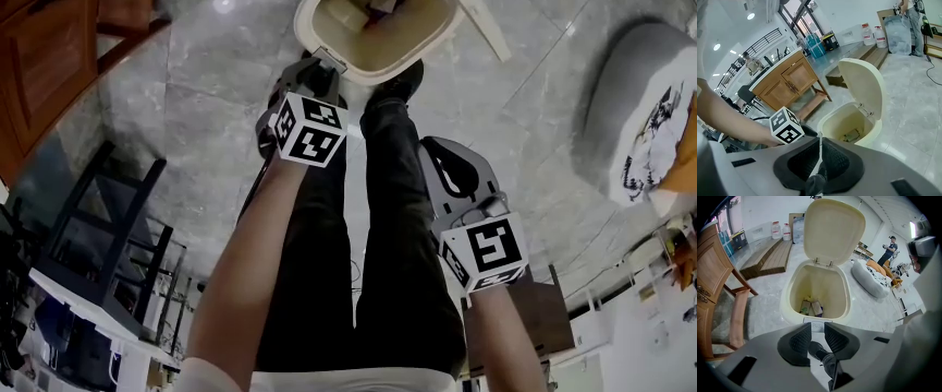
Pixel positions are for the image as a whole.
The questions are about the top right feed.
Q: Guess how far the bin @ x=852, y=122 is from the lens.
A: 48.8 cm
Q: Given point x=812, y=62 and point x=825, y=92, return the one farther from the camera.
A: point x=812, y=62
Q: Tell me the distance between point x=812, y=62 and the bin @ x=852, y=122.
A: 258.5 cm
